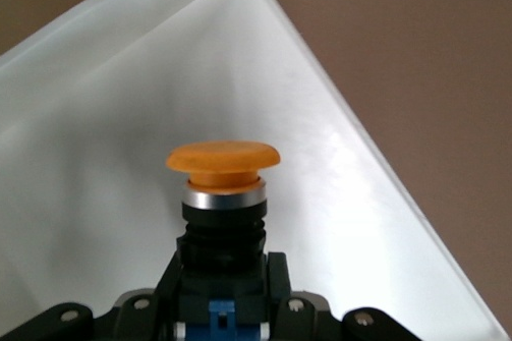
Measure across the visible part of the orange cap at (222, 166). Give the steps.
Real size ≈ 3.7 cm
Opposite edges: (168, 166), (270, 166)
Apparent size = 270 - 168 = 102 px
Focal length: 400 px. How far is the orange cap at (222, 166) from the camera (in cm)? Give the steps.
Distance from the camera = focal length * real size / apparent size = 400 * 3.7 / 102 = 14.5 cm
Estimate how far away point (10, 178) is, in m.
0.223
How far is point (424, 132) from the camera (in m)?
0.420
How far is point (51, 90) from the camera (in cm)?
21.4
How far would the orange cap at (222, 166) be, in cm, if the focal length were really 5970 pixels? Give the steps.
Distance from the camera = focal length * real size / apparent size = 5970 * 3.7 / 102 = 216.6 cm
